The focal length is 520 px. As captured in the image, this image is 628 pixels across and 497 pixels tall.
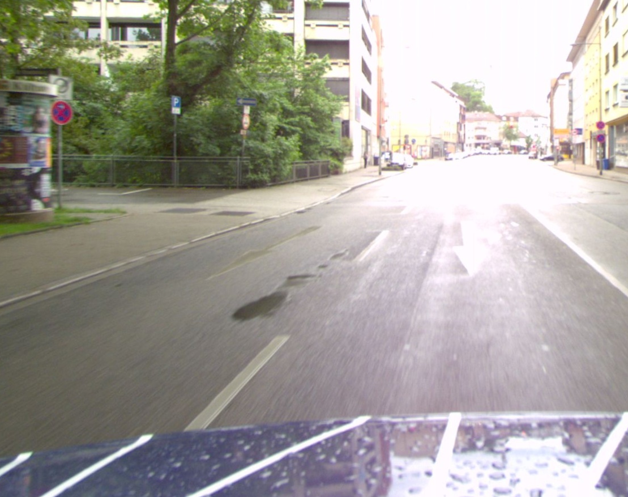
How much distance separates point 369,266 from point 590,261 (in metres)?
3.28

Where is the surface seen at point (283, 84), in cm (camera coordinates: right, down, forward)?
(-145, -858, 2759)

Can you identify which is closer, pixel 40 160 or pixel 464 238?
pixel 464 238

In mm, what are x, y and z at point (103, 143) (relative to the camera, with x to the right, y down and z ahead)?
(-9306, -5097, 27146)

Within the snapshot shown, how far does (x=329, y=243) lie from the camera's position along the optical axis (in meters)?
10.1

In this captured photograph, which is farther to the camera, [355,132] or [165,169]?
[355,132]

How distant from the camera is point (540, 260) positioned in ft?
23.7

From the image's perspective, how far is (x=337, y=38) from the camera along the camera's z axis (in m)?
40.7

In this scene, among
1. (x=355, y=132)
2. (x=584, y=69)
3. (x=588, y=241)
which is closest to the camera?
(x=588, y=241)

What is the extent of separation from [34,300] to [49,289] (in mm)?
446

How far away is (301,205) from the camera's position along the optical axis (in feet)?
58.2

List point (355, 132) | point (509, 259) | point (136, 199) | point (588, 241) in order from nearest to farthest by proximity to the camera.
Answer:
point (509, 259), point (588, 241), point (136, 199), point (355, 132)

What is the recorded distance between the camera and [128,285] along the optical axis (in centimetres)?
787

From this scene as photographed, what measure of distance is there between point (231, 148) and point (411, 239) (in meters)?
14.8

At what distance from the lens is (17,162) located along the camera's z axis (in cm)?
1173

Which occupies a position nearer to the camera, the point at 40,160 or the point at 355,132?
the point at 40,160

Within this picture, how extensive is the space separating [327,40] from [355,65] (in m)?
3.13

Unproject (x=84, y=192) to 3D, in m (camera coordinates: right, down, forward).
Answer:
(-7.64, -2.14, 20.97)

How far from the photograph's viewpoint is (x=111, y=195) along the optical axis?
20086 millimetres

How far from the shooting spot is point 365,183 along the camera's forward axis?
25.3 meters

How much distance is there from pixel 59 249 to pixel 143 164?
14.9 metres

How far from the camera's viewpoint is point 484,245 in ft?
28.7

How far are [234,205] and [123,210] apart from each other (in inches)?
114
